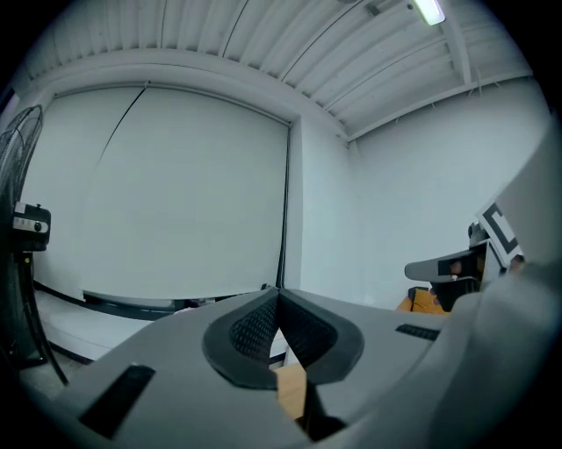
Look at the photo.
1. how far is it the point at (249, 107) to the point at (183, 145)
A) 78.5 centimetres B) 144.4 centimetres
A
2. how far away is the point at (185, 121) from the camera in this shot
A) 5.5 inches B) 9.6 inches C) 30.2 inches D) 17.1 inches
C
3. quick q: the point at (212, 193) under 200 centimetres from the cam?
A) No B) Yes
B
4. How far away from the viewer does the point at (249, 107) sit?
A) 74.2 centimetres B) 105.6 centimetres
B
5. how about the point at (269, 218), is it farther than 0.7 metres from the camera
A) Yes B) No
A
